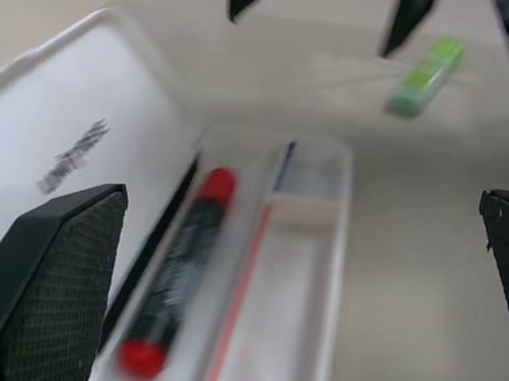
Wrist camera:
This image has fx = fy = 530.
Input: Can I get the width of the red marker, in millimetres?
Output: 18 millimetres
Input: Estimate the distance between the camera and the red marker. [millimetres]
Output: 219 millimetres
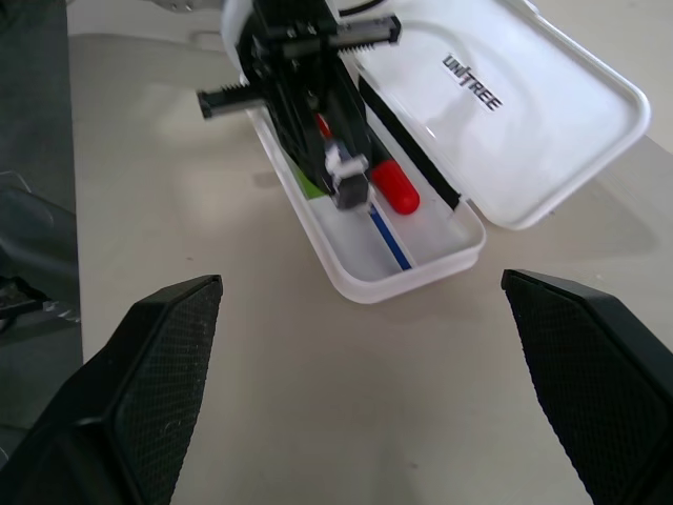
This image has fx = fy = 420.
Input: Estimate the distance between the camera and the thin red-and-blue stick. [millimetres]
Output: 230 millimetres
